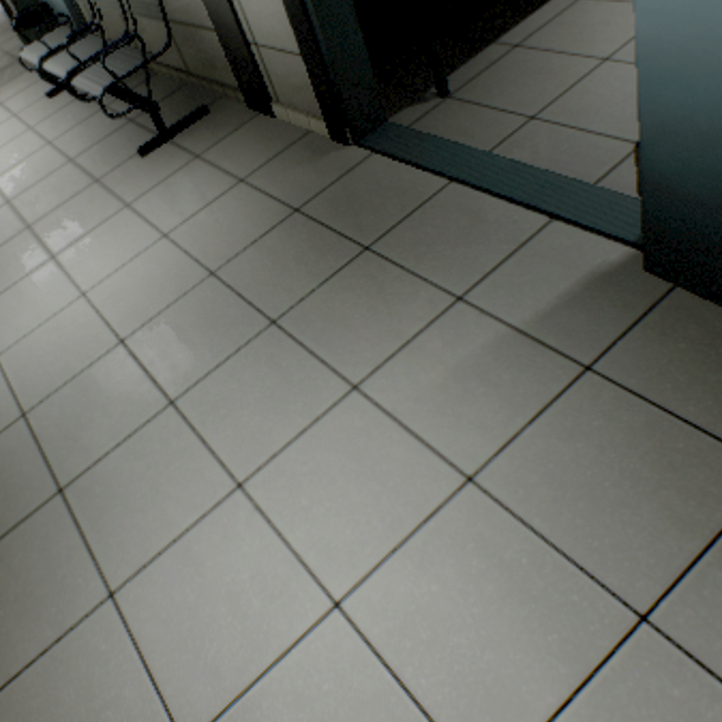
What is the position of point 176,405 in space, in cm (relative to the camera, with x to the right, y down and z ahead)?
(-70, 16, 253)

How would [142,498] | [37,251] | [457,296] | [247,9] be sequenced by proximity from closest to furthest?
[142,498]
[457,296]
[247,9]
[37,251]

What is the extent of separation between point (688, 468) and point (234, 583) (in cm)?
123

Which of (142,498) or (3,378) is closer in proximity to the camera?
(142,498)

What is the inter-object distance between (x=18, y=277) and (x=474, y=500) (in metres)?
2.68

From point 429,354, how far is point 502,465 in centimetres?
47

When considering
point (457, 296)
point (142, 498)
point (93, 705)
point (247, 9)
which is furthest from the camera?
point (247, 9)

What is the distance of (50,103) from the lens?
5.05 m

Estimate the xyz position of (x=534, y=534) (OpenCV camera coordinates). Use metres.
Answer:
(0.41, 0.42, 1.95)

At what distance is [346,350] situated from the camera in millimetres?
2501

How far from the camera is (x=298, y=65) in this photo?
3233 mm

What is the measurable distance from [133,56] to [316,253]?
82.2 inches

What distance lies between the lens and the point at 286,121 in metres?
3.72

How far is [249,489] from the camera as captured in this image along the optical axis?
2.23m

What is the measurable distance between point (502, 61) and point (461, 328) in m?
1.81

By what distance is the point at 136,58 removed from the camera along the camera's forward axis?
150 inches

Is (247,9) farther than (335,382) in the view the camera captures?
Yes

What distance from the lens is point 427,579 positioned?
6.34 ft

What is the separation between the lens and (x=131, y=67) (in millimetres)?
3738

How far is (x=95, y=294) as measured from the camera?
3.13 metres

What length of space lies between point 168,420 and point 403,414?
87cm

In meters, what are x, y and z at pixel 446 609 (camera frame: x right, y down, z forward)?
(0.19, 0.59, 1.88)

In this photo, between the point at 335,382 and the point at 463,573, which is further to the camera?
the point at 335,382
